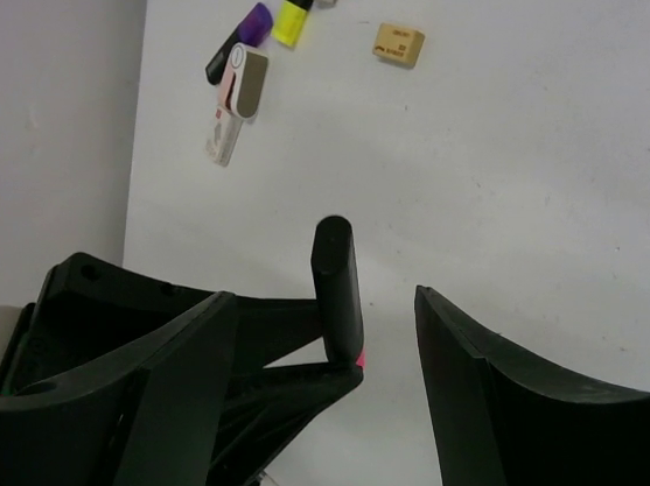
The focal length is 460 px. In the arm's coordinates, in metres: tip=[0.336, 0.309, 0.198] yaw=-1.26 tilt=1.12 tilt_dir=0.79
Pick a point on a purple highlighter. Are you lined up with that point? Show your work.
Purple highlighter: pixel (253, 25)
Where the gripper would land, going straight down: (336, 297)
Gap right in the picture ≈ -0.232 m
Gap up in the picture ≈ 0.229 m
Picture right, in the arm's axes = (cos(yaw), sin(yaw)) = (cos(-1.26), sin(-1.26)) = (0.306, -0.952)
Picture up, in the arm's axes = (-sin(yaw), cos(yaw)) = (0.952, 0.306)
Move = gap right · picture right + gap up · picture up = -0.232 · (0.306, -0.952) + 0.229 · (0.952, 0.306) = (0.147, 0.291) m
Goal = tip + move = (0.336, 0.309) + (0.147, 0.291) = (0.483, 0.600) m
Distance to move = √(0.147² + 0.291²) = 0.326 m
Lined up (within 0.02 m)? 0.326 ≥ 0.02, so no
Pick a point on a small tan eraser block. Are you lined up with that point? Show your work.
Small tan eraser block: pixel (398, 44)
Where the gripper would land, going straight down: (336, 297)
Gap right in the picture ≈ -0.077 m (as if seen from straight overhead; perspective puts the point's pixel right of the landing spot)
Gap up in the picture ≈ 0.160 m
Picture right, in the arm's axes = (cos(yaw), sin(yaw)) = (cos(-1.26), sin(-1.26)) = (0.306, -0.952)
Picture up, in the arm's axes = (-sin(yaw), cos(yaw)) = (0.952, 0.306)
Move = gap right · picture right + gap up · picture up = -0.077 · (0.306, -0.952) + 0.160 · (0.952, 0.306) = (0.129, 0.122) m
Goal = tip + move = (0.336, 0.309) + (0.129, 0.122) = (0.465, 0.431) m
Distance to move = √(0.129² + 0.122²) = 0.178 m
Lined up (within 0.02 m)? 0.178 ≥ 0.02, so no
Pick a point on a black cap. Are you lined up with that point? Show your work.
Black cap: pixel (339, 269)
Where the gripper would land, going straight down: (336, 297)
Gap right in the picture ≈ 0.006 m
Gap up in the picture ≈ 0.009 m
Picture right, in the arm's axes = (cos(yaw), sin(yaw)) = (cos(-1.26), sin(-1.26)) = (0.306, -0.952)
Picture up, in the arm's axes = (-sin(yaw), cos(yaw)) = (0.952, 0.306)
Move = gap right · picture right + gap up · picture up = 0.006 · (0.306, -0.952) + 0.009 · (0.952, 0.306) = (0.010, -0.003) m
Goal = tip + move = (0.336, 0.309) + (0.010, -0.003) = (0.346, 0.306) m
Distance to move = √(0.010² + (-0.003)²) = 0.010 m
Lined up (within 0.02 m)? 0.010 < 0.02, so yes
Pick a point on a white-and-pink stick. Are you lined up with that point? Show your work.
White-and-pink stick: pixel (236, 103)
Where the gripper would land, going straight down: (336, 297)
Gap right in the picture ≈ -0.251 m
Gap up in the picture ≈ 0.159 m
Picture right, in the arm's axes = (cos(yaw), sin(yaw)) = (cos(-1.26), sin(-1.26)) = (0.306, -0.952)
Picture up, in the arm's axes = (-sin(yaw), cos(yaw)) = (0.952, 0.306)
Move = gap right · picture right + gap up · picture up = -0.251 · (0.306, -0.952) + 0.159 · (0.952, 0.306) = (0.075, 0.288) m
Goal = tip + move = (0.336, 0.309) + (0.075, 0.288) = (0.411, 0.597) m
Distance to move = √(0.075² + 0.288²) = 0.298 m
Lined up (within 0.02 m)? 0.298 ≥ 0.02, so no
